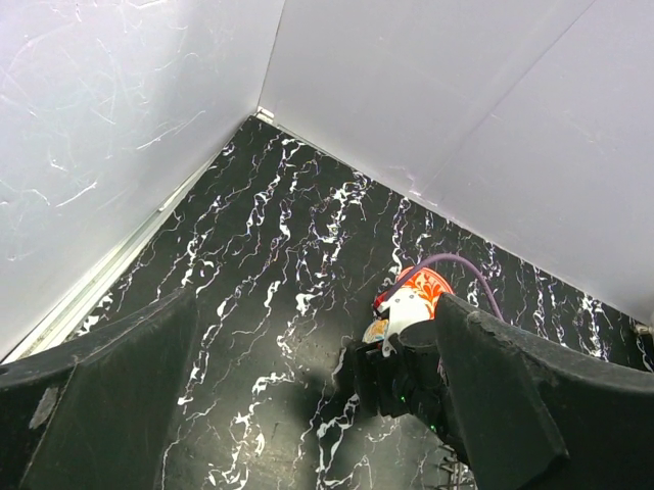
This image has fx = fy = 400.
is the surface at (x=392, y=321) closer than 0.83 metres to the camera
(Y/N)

Y.

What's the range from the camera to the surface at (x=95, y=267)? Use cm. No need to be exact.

57 centimetres.

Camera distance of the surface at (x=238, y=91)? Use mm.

729 millimetres.

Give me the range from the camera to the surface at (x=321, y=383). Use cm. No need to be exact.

59 centimetres.

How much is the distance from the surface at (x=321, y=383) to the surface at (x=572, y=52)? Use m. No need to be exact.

0.63 metres.

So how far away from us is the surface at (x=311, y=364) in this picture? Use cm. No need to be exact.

60 centimetres.

